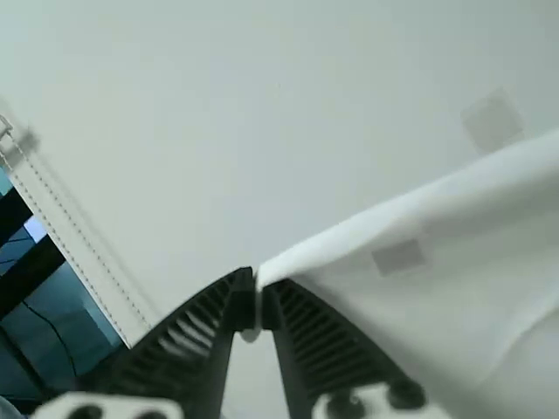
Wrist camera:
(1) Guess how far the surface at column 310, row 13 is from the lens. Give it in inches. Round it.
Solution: 10 inches
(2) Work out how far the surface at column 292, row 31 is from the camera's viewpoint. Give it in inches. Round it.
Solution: 10 inches
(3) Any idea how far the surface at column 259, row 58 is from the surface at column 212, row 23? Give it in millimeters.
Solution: 46 millimeters
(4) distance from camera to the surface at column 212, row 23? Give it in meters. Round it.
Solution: 0.28 meters
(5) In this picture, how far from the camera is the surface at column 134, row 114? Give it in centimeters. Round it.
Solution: 31 centimeters
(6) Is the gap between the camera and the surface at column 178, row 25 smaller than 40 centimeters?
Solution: Yep
